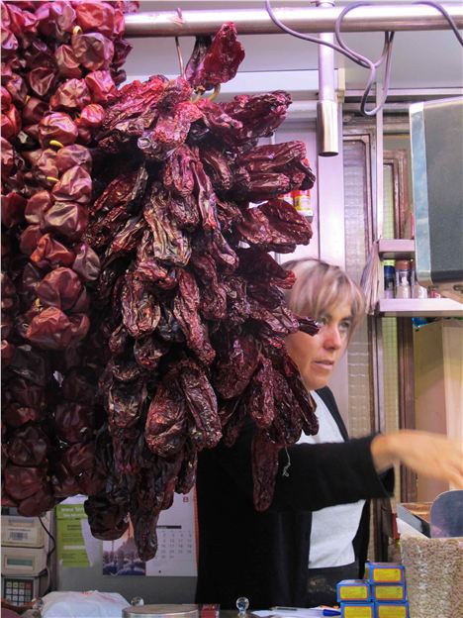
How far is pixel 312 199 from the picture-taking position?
6.82 feet

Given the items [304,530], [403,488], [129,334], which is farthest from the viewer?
[403,488]

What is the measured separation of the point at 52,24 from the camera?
2.57ft

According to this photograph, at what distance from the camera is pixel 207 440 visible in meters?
0.72

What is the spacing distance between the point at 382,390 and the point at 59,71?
160cm

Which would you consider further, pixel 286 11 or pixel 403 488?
pixel 403 488

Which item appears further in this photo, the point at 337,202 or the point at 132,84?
the point at 337,202

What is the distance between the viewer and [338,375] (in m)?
2.10

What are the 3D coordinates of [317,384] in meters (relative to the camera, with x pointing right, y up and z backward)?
(0.16, -0.14, -1.35)

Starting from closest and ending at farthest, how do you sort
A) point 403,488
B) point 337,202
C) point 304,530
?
point 304,530, point 403,488, point 337,202

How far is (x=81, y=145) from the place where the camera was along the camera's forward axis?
76 cm

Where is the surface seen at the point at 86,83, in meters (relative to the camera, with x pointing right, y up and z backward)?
(-0.16, 0.24, -0.77)

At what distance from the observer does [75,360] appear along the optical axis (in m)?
0.78

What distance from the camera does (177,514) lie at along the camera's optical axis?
217cm

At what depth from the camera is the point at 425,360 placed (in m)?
2.19

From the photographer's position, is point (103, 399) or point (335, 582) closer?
point (103, 399)

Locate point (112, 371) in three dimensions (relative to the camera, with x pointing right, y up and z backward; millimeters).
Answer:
(-122, -64, -736)

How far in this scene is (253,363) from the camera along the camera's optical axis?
0.79 meters

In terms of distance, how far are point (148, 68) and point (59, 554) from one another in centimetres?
135

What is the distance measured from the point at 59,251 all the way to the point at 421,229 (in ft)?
1.16

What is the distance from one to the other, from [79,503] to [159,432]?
149 centimetres

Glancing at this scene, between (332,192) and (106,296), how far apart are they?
4.77 feet

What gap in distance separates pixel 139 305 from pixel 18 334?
0.13 meters
